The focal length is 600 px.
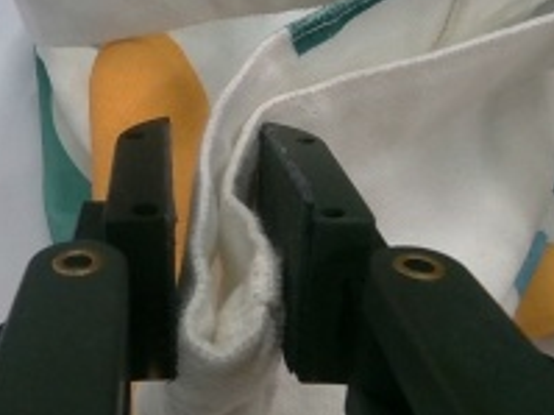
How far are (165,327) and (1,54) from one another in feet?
0.62

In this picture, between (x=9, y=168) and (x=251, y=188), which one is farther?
(x=9, y=168)

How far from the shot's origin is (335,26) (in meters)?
0.14

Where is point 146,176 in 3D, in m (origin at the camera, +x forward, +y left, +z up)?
(0.091, 0.020, 0.005)

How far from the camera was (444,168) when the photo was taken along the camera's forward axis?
0.16m

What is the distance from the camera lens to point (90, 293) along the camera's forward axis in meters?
0.07

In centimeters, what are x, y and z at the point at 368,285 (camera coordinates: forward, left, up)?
(7.8, -1.1, -1.0)

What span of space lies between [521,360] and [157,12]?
0.392 ft

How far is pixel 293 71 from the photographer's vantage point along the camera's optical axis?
0.14m

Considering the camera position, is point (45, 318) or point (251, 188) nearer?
point (45, 318)

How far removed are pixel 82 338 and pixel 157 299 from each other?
0.02 meters

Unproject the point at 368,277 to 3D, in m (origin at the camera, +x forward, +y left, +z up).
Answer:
(0.079, -0.011, -0.009)

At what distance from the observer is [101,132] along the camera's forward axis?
154 millimetres

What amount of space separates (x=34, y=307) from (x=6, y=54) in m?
0.20

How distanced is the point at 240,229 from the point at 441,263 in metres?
0.03

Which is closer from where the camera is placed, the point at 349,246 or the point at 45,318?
the point at 45,318

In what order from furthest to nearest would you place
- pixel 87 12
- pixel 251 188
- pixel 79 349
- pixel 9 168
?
pixel 9 168
pixel 87 12
pixel 251 188
pixel 79 349

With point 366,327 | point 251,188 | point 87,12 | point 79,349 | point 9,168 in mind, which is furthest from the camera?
point 9,168

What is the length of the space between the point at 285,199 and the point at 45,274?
0.04m

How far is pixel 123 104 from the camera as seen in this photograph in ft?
0.49

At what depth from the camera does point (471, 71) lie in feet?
0.46

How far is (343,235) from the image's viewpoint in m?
0.08

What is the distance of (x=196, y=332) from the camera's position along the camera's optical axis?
8.8 cm
